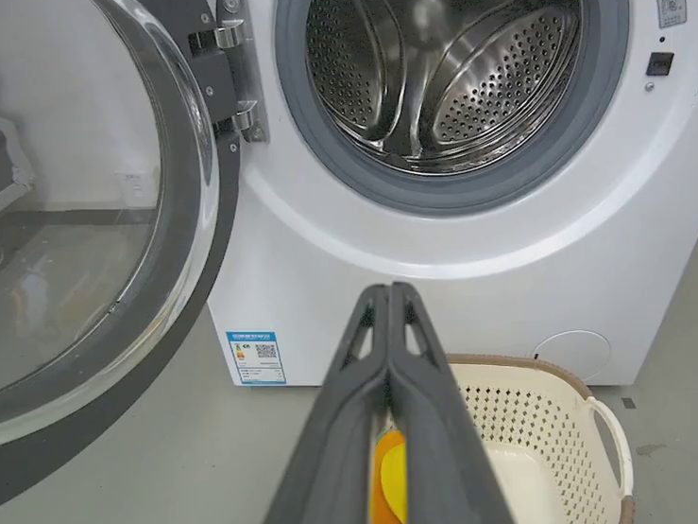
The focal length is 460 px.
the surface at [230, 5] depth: 437 mm
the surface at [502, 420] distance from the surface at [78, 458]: 598 mm
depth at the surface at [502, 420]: 594 mm
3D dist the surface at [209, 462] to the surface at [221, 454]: 19 mm
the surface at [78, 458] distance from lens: 683 mm
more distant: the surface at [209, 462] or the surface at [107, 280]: The surface at [209, 462]
